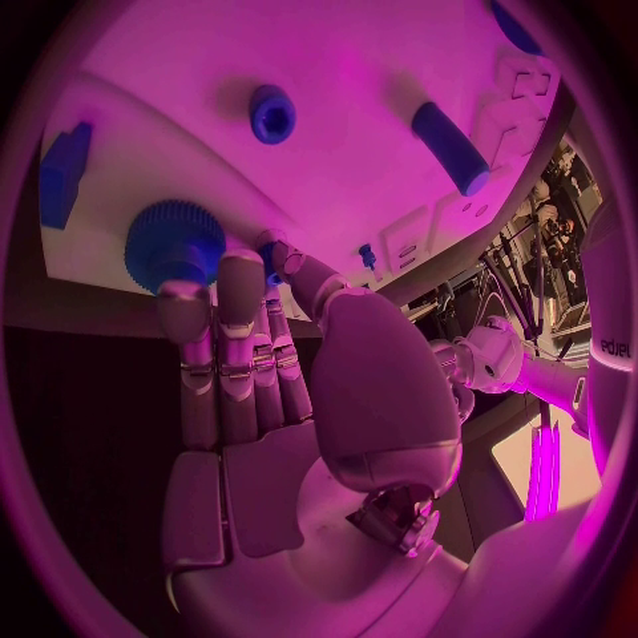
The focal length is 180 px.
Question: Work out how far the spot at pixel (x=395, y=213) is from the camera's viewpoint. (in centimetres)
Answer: ~13.9 centimetres

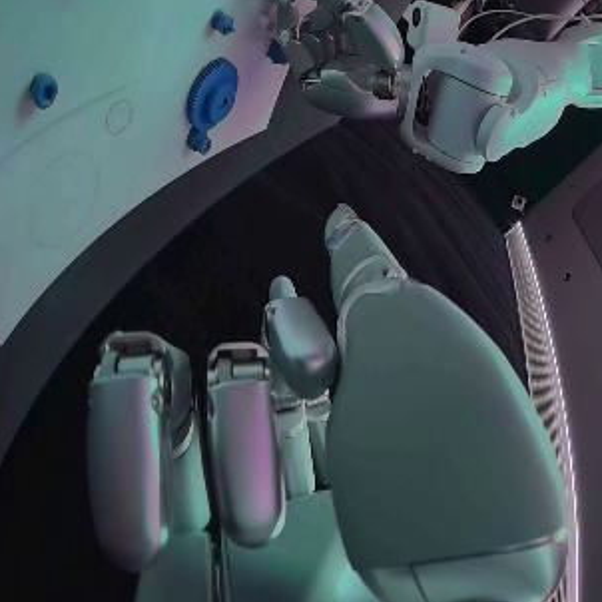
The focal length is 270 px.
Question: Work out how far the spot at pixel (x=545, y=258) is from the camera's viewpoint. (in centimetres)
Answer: ~168.1 centimetres

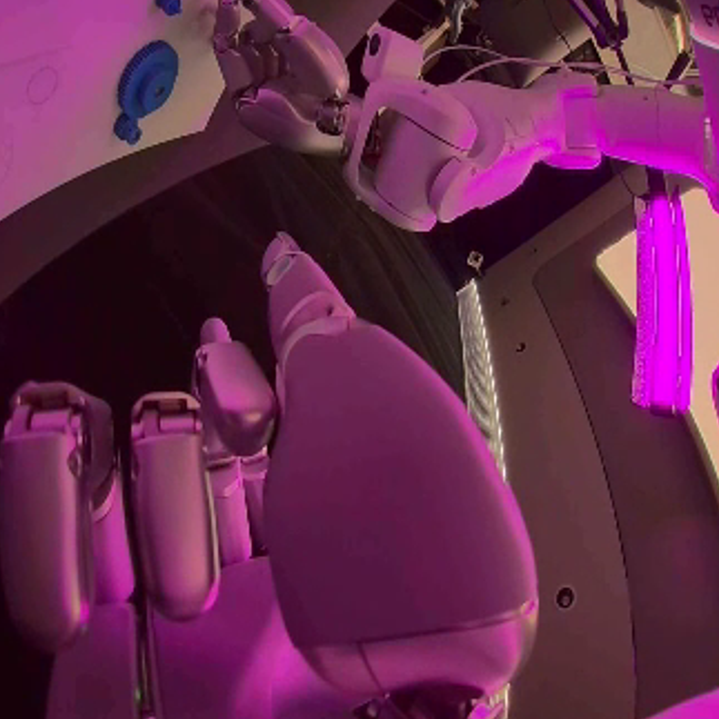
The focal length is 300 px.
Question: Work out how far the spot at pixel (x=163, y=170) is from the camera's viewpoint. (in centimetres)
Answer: ~33.3 centimetres

